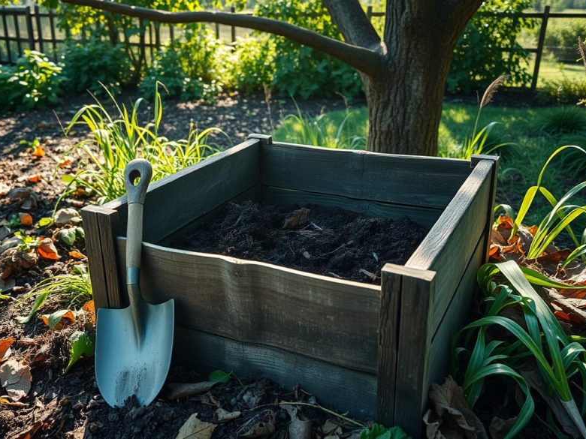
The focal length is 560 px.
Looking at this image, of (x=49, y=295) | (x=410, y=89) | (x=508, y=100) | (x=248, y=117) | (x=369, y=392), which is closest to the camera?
(x=369, y=392)

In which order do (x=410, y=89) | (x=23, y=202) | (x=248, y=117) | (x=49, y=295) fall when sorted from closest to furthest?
(x=49, y=295)
(x=410, y=89)
(x=23, y=202)
(x=248, y=117)

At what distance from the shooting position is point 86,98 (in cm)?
723

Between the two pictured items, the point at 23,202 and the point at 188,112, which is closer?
the point at 23,202

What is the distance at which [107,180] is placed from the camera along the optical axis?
312cm

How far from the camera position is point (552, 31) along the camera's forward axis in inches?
503

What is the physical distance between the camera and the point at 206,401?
168 centimetres

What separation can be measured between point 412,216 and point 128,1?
6.98 m

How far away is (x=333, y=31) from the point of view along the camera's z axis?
807cm

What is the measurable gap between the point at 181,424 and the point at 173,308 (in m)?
0.34

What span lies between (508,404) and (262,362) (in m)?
0.78

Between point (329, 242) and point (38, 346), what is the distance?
1.18 m

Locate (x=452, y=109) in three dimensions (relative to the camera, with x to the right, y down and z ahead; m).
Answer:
(1.96, -1.36, 6.95)

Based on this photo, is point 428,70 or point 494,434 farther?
point 428,70

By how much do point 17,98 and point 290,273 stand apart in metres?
6.07

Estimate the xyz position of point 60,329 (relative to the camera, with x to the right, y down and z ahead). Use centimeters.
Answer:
(-92, 44, 218)

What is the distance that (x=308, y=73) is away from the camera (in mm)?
8044

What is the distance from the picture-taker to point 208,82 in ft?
27.0

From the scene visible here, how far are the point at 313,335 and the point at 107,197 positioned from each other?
6.41ft

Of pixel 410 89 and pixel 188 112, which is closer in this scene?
pixel 410 89

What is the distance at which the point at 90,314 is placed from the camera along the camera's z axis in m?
2.10

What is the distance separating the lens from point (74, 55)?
7.56m

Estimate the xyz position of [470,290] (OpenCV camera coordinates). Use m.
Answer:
(0.65, 0.26, 2.08)
